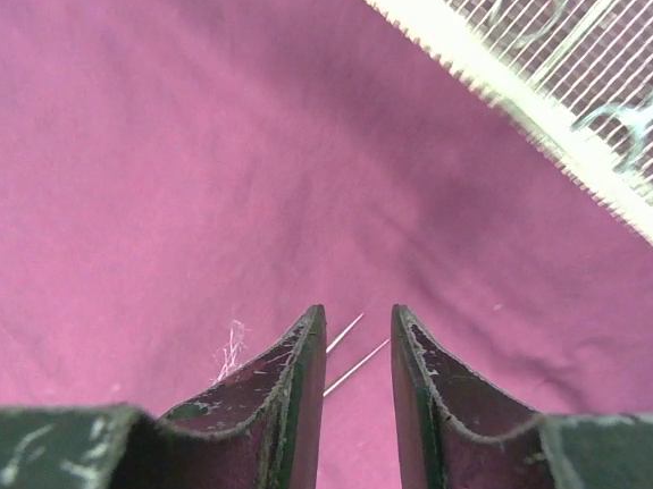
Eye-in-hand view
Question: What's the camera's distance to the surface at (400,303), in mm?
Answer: 228 mm.

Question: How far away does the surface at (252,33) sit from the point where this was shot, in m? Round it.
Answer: 0.21 m.

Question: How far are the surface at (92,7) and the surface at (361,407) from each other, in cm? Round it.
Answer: 22 cm.

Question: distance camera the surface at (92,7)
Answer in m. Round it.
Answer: 0.22 m.

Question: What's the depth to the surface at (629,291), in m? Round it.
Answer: 0.21 m.

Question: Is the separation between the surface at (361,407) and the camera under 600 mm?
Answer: Yep.

